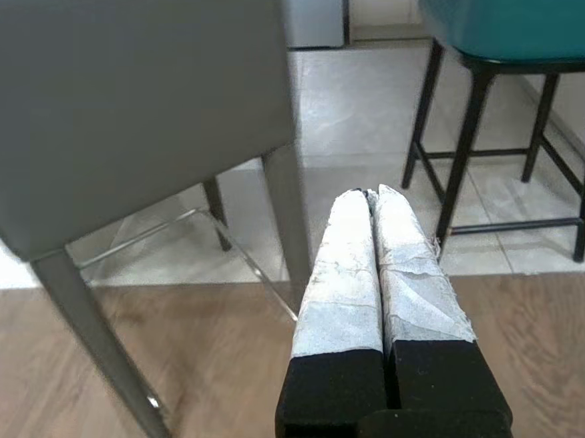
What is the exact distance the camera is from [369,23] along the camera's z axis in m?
2.485

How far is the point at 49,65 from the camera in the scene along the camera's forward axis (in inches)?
16.57

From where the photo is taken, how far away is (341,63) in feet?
7.466

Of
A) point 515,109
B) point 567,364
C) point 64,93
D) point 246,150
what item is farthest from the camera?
point 515,109

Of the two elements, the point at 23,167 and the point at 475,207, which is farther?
the point at 475,207

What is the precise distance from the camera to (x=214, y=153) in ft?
1.898

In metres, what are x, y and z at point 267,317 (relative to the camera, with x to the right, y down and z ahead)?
(-0.059, 0.242, 1.079)

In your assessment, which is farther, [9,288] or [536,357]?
[9,288]

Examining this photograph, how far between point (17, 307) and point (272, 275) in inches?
26.08

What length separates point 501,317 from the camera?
99.8cm

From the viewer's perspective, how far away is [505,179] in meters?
1.408

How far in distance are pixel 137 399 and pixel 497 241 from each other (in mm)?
983

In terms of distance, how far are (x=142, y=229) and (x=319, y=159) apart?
654 millimetres

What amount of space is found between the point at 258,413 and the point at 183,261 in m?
0.514

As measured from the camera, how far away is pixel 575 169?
4.655 feet

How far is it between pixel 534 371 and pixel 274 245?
732mm

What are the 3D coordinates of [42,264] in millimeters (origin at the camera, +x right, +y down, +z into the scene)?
(-283, 52, 517)

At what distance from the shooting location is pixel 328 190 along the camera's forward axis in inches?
57.29

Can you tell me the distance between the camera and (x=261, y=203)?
142.8 cm

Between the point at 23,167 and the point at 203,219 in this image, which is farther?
the point at 203,219

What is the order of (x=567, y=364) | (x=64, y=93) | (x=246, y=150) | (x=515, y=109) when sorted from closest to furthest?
(x=64, y=93), (x=246, y=150), (x=567, y=364), (x=515, y=109)

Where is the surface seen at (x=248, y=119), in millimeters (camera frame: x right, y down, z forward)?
(-57, -130, 582)

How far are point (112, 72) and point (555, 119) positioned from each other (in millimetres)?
1664
